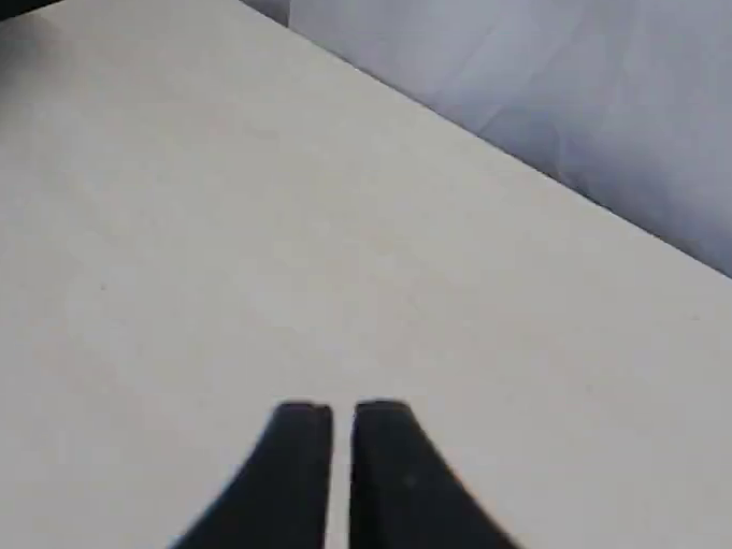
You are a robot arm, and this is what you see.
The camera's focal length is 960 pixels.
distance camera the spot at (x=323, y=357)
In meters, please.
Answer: The camera is 0.518 meters from the spot at (x=323, y=357).
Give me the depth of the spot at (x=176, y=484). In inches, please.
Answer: I'd estimate 17.7 inches.
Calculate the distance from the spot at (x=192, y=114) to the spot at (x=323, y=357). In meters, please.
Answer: I get 0.245 meters.
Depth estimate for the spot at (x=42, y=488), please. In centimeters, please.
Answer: Approximately 44.1 centimeters.
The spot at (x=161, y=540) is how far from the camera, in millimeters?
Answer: 428 millimeters.
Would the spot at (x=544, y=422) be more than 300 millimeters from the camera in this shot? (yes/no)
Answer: Yes.
